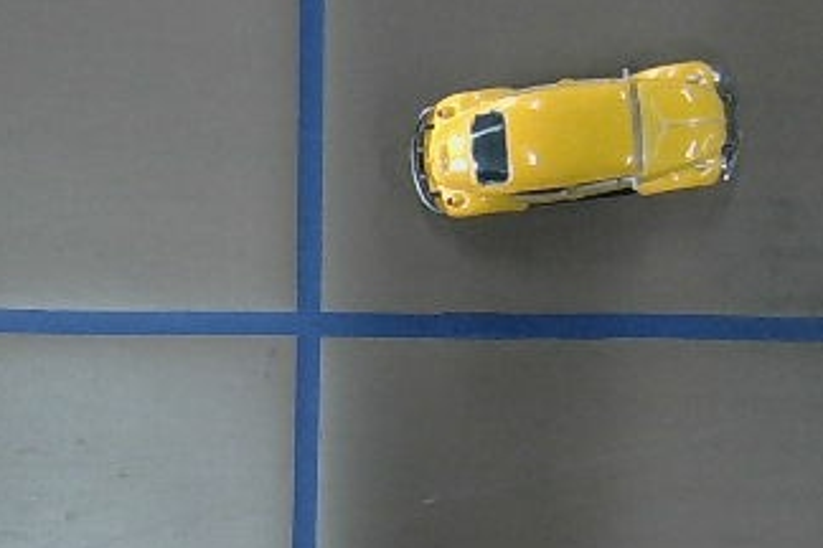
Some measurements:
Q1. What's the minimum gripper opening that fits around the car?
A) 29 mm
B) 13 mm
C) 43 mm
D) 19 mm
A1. C

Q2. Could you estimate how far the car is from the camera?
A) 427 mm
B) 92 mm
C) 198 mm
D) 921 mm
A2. A

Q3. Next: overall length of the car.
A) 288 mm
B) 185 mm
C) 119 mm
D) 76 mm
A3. C

